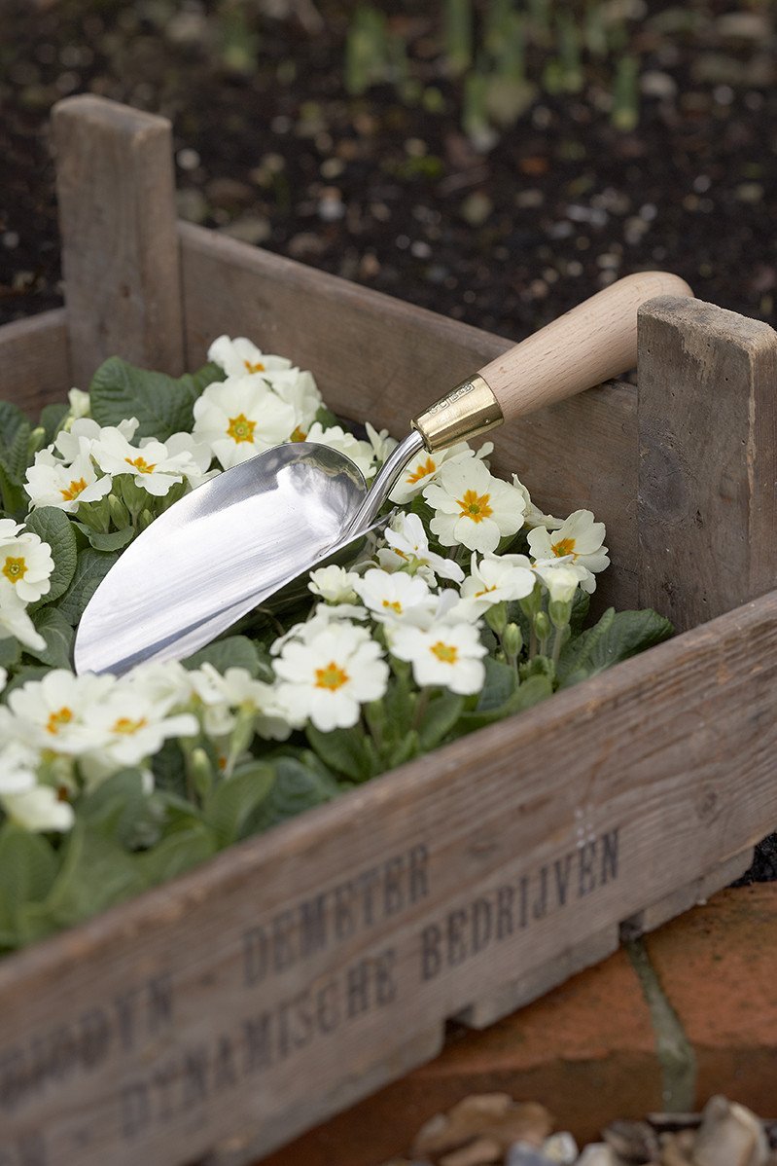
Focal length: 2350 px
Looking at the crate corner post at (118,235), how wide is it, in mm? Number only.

54

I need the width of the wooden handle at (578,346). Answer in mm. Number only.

30

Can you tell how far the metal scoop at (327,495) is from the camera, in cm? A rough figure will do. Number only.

95

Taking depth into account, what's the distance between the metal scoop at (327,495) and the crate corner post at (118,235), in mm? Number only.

219

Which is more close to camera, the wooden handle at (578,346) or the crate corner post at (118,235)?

wooden handle

